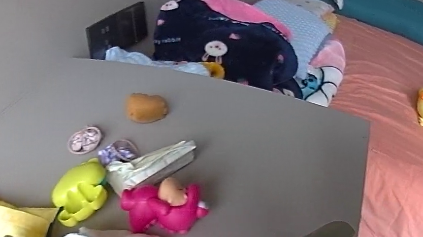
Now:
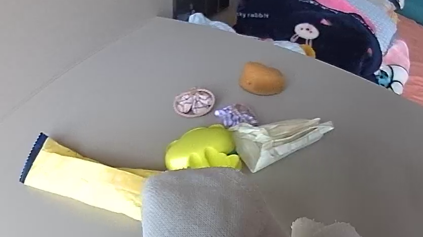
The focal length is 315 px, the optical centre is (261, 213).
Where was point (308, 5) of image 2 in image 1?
[218, 22]
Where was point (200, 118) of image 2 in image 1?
[87, 154]
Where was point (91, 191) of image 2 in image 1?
out of view
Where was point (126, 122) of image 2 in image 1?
[32, 165]
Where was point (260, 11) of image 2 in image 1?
[173, 36]
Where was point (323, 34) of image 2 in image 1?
[232, 48]
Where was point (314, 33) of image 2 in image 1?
[223, 49]
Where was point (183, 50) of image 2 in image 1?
[87, 89]
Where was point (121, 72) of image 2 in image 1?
[34, 119]
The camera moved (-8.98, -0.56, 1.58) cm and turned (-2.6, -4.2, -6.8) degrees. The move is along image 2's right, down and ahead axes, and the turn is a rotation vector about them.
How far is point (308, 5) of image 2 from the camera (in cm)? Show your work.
Same point in image 1: (218, 22)
Lens distortion: too large to triangulate
Depth by eye ≈ 50.2 cm
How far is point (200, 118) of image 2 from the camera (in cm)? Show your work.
Same point in image 1: (87, 154)
Lens distortion: too large to triangulate
Depth by eye ≈ 27.7 cm
